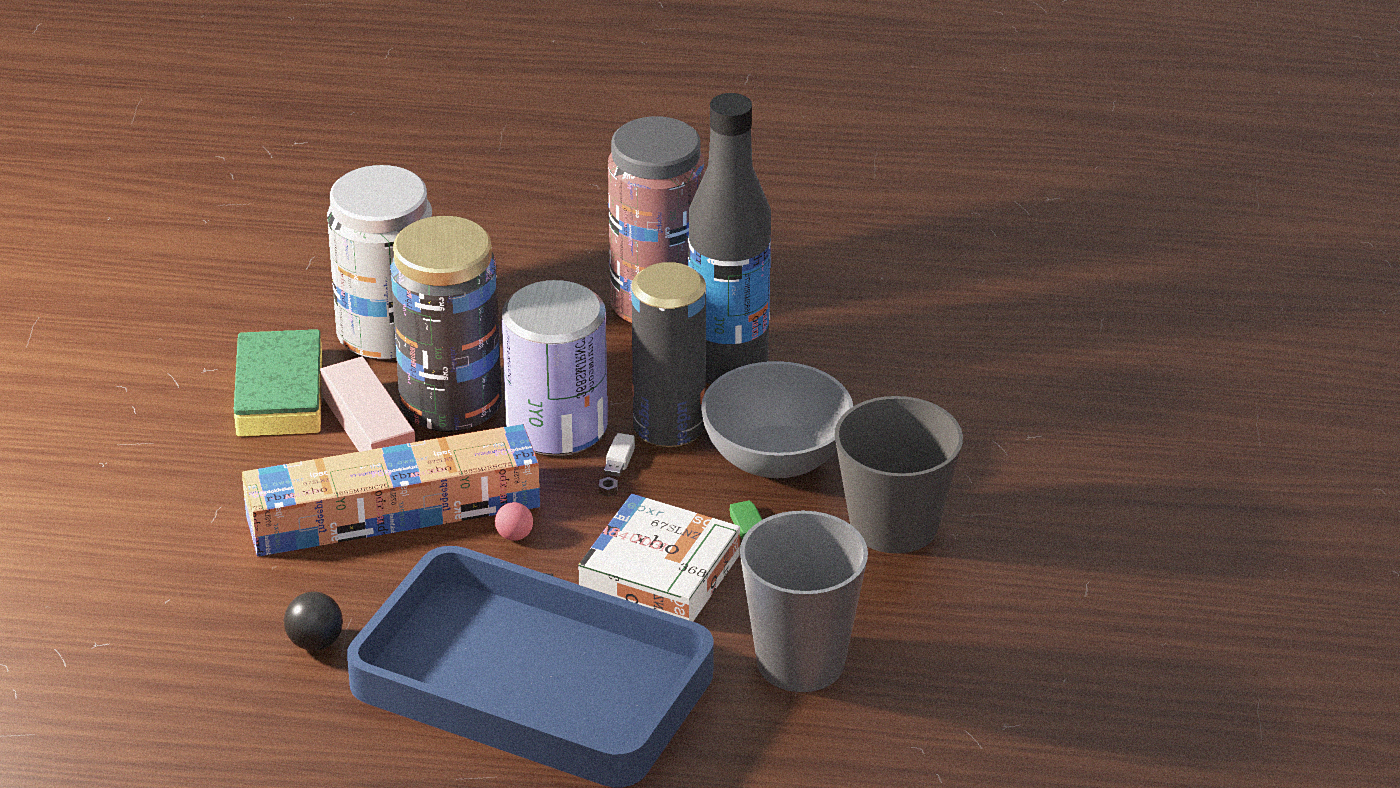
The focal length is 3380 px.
1. Straight-line distance, the bottle at column 732, row 242 to the point at column 674, row 251 in feet?
Approx. 0.3 ft.
2. Does the nut at column 608, row 486 sit beyond the 4 ft mark from the camera? Yes or no?
Yes.
3. More than 10 ft between the camera and the block at column 364, row 406? Yes or no?
No.
